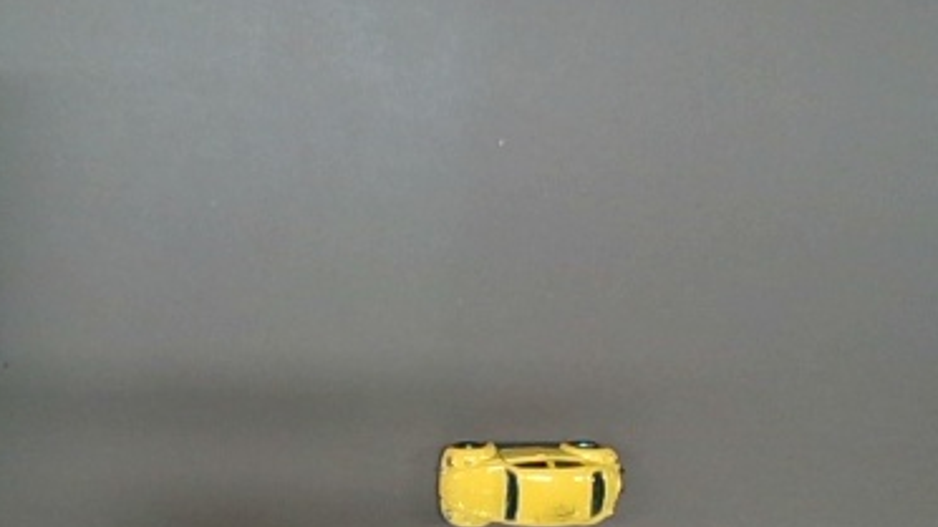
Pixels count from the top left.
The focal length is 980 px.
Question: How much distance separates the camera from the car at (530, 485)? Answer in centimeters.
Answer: 54.2 cm from the camera.

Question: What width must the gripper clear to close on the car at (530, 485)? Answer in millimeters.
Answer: Looks like 47 mm.

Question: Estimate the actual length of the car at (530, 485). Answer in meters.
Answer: That's around 0.107 m.

